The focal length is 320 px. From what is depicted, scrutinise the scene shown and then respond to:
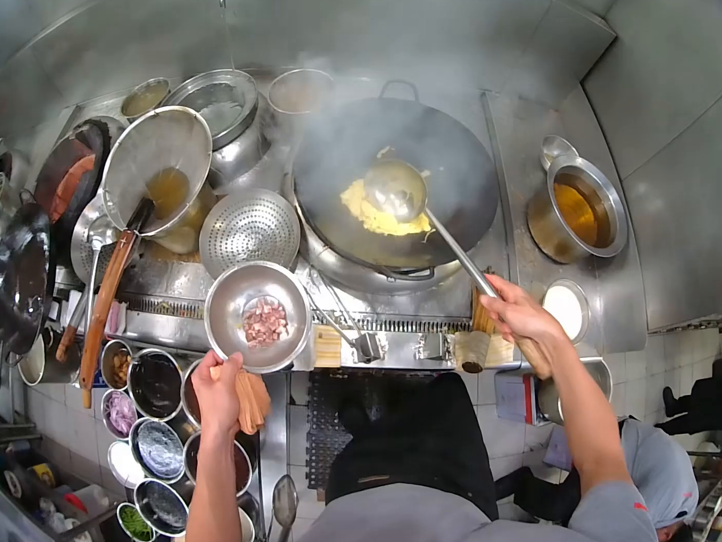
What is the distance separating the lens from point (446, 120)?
0.659m

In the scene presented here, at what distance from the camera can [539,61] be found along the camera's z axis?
75.8cm

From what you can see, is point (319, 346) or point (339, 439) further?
point (339, 439)

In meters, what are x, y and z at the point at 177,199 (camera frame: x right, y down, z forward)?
(-0.384, -0.152, 0.573)

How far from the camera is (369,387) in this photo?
1388 mm

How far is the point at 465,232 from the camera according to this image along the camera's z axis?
2.000 feet

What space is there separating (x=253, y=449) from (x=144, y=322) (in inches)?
16.05

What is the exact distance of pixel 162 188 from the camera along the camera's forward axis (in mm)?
577

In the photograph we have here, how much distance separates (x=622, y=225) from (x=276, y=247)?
0.915 meters

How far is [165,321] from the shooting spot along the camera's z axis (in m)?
0.661

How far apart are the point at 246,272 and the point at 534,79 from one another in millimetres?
1094

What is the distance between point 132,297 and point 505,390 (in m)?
1.566

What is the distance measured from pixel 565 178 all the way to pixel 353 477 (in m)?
0.912

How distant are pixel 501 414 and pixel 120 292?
1.662 metres

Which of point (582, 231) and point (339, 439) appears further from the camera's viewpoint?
point (339, 439)

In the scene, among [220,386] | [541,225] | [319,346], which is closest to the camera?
[220,386]

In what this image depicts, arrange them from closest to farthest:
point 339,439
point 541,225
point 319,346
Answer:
point 319,346
point 541,225
point 339,439

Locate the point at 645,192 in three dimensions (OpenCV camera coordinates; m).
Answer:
(0.798, -0.233, 0.600)

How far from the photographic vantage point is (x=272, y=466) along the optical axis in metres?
1.002

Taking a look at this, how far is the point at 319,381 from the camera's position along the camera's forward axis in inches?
53.29

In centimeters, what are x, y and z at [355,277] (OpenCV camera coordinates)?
(-1.2, 1.6, 77.4)

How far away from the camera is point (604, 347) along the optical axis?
2.309 ft

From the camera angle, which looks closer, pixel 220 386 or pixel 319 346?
pixel 220 386
